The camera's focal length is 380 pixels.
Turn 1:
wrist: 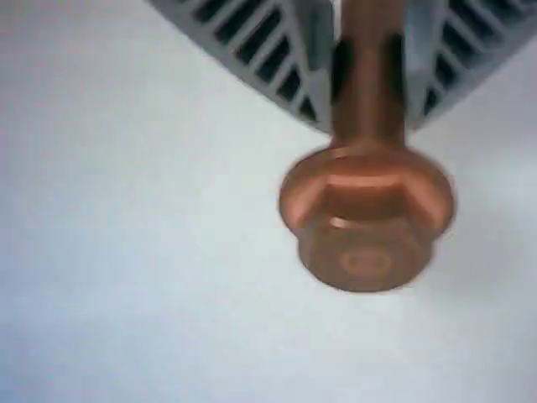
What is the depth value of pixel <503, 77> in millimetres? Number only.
155

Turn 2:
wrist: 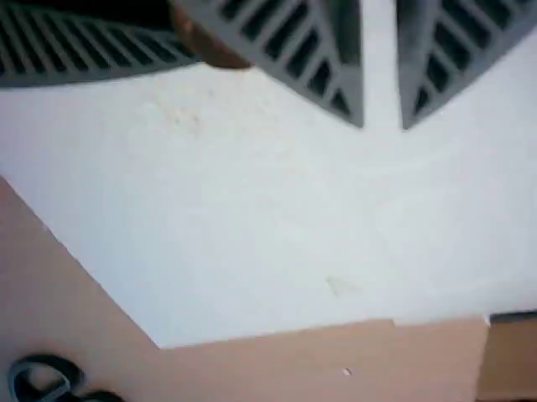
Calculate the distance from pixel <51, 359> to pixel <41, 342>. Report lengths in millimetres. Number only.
11

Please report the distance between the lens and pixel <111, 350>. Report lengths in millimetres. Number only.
211

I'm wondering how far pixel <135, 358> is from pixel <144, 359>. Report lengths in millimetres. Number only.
5

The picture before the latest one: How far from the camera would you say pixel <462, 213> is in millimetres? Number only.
182

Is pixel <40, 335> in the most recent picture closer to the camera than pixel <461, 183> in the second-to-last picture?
no

